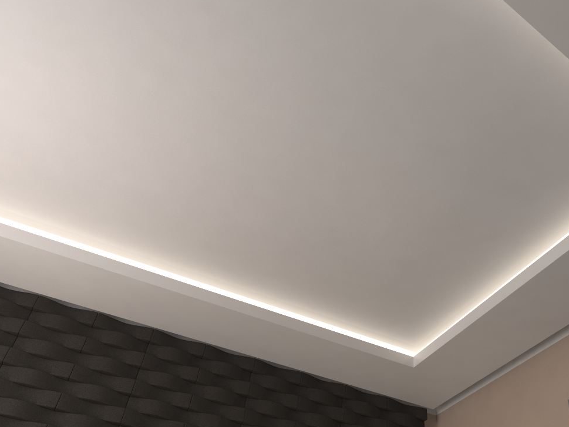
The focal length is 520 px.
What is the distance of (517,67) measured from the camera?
7.30 feet

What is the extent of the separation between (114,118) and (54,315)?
5.52ft

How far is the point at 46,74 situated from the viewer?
265cm

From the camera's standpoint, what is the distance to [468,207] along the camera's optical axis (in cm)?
288

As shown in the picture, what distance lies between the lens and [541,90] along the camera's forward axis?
2.29m

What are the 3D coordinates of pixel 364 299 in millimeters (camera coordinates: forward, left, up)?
(3674, -573, -621)

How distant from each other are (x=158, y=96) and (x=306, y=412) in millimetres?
2645

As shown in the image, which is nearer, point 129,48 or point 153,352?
point 129,48

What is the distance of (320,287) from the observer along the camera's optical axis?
3.63m

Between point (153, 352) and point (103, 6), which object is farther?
point (153, 352)

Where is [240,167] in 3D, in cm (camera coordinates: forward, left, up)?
(291, 24, 25)

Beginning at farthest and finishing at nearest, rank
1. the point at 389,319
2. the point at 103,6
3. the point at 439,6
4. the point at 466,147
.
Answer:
the point at 389,319
the point at 466,147
the point at 103,6
the point at 439,6

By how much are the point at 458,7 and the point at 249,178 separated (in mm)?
1431

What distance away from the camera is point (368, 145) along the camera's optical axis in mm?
2668

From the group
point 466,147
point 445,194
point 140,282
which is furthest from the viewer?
point 140,282

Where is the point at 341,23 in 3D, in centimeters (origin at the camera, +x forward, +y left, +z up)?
(222, -25, 82)

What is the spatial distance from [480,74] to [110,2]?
166cm

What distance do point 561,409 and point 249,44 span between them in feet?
9.69

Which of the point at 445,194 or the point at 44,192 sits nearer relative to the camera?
the point at 445,194

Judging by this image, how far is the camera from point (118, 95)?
2677mm

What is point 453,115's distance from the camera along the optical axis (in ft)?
8.06

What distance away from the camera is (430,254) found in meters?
3.22

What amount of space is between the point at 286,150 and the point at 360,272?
1120 mm
